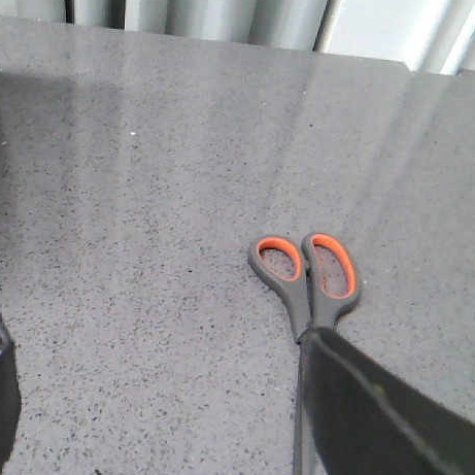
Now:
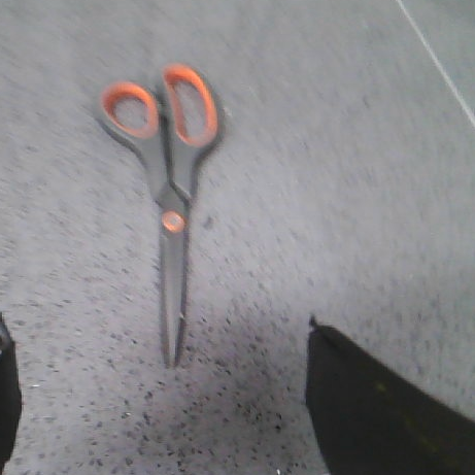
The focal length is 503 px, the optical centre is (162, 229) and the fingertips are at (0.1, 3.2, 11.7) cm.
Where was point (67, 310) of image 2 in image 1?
[206, 414]
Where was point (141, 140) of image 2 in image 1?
[288, 284]
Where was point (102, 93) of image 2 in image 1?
[256, 240]
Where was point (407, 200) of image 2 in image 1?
out of view
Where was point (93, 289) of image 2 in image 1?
[232, 402]
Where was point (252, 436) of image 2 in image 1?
out of view
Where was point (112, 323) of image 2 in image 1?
[247, 439]
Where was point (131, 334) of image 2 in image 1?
[264, 455]
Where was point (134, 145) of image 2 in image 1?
[280, 287]
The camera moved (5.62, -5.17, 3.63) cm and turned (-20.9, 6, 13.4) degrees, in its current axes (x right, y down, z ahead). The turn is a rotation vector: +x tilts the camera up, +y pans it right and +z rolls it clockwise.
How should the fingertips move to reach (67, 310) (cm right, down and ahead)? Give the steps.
Same point in image 1: (206, 414)
Lens distortion: small
Corrected for the turn = (206, 414) rotated by (20.9, -6, -13.4) degrees = (170, 216)
Disparity in x = 170 − 67 = 103 px
Pixels from centre = 170 − 162 = 8 px
Depth = (focal length × move right − pixels from centre × move ahead) / disparity = (503 × 5.62 − 8 × 3.63) / 103 = (2826.86 − 29.04) / 103 = 2797.82 / 103 = 27.2 cm
Right of the camera = (x − centre x) × depth / focal length = (67 − 162) × 27.2 / 503 = -5.1 cm
Down from the camera = (y − centre y) × depth / focal length = (310 − 229) × 27.2 / 503 = 4.4 cm
From the fingertips = (right, down, depth) − fingertips = (-5.1, 4.4, 27.2) − (0.1, 3.2, 11.7) = (-5.2, 1.2, 15.5) cm
Is that point where the fingertips would close? no
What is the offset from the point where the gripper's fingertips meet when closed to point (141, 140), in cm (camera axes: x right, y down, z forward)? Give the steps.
Same point in image 1: (288, 284)
Lens distortion: small
Corrected for the turn = (288, 284) rotated by (20.9, -6, -13.4) degrees = (224, 74)
Disparity in x = 224 − 141 = 83 px
Pixels from centre = 224 − 162 = 62 px
Depth = (focal length × move right − pixels from centre × move ahead) / disparity = (503 × 5.62 − 62 × 3.63) / 83 = (2826.86 − 225.06) / 83 = 2601.8 / 83 = 31.3 cm
Right of the camera = (x − centre x) × depth / focal length = (141 − 162) × 31.3 / 503 = -1.3 cm
Down from the camera = (y − centre y) × depth / focal length = (140 − 229) × 31.3 / 503 = -5.5 cm
From the fingertips = (right, down, depth) − fingertips = (-1.3, -5.5, 31.3) − (0.1, 3.2, 11.7) = (-1.4, -8.7, 19.6) cm
Is that point where the fingertips would close? no
